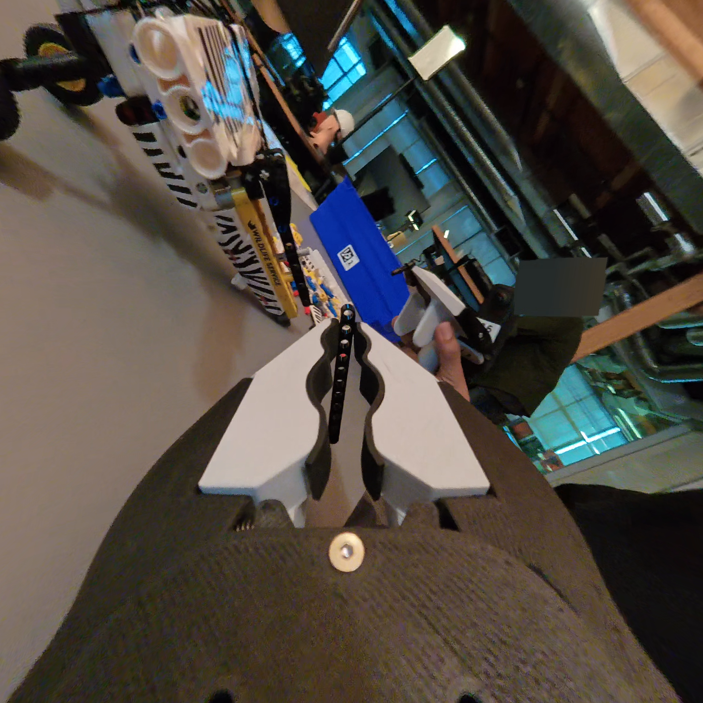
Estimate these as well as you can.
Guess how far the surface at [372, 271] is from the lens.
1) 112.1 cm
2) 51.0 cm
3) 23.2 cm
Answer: 2)
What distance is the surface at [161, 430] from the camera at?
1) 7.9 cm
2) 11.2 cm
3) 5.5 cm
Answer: 2)
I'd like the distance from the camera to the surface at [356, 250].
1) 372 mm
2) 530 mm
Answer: 2)
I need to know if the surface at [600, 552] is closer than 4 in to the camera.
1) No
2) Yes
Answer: 1)
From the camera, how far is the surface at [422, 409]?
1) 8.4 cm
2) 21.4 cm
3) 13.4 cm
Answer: 1)
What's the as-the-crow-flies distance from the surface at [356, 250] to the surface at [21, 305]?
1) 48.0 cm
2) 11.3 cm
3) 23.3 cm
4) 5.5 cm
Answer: 1)
